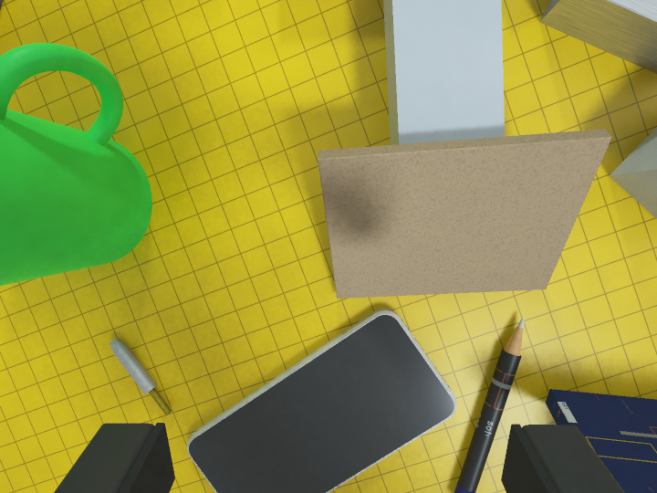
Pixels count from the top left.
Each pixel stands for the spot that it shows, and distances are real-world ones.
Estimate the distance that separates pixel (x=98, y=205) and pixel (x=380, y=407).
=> 18.1 centimeters
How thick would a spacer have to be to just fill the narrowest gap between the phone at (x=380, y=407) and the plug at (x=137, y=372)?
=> 1.9 centimeters
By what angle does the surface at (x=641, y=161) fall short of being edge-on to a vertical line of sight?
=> 0°
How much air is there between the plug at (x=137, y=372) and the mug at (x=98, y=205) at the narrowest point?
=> 4.5 centimeters
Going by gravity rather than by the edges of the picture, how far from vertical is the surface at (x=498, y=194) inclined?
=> 50°
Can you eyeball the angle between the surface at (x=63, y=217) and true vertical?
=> 0°
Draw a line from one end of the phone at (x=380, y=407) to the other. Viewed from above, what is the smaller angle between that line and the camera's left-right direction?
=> 35°
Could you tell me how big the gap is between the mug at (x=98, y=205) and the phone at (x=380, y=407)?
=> 11.1 centimeters
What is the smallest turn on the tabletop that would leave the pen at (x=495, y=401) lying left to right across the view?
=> 75°
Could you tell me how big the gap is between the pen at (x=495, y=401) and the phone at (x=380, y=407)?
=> 1.4 centimeters
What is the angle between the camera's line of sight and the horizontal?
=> 83°
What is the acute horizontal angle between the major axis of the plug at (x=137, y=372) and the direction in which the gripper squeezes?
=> 54°
